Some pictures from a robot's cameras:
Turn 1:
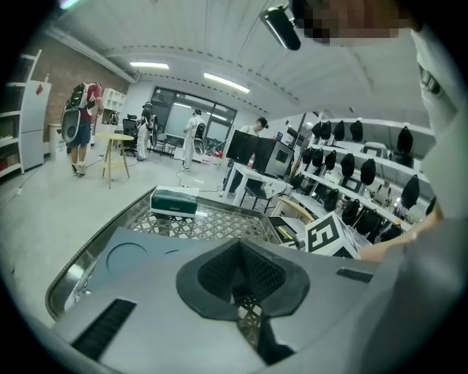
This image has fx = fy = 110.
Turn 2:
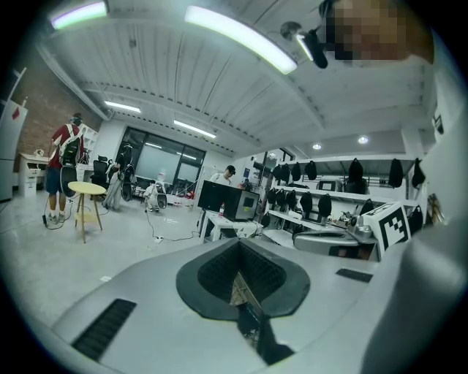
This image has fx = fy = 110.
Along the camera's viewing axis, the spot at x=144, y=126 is 3.15 metres out.
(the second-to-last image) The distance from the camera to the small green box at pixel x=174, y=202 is 0.34 metres.
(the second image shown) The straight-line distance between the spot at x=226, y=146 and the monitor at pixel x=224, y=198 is 3.27 metres.
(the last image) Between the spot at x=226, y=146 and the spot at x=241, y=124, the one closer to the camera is the spot at x=241, y=124.
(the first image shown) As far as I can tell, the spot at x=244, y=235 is 0.43 metres from the camera.
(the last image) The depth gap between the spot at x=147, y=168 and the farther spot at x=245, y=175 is 1.79 metres.
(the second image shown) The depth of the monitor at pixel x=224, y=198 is 1.73 metres.
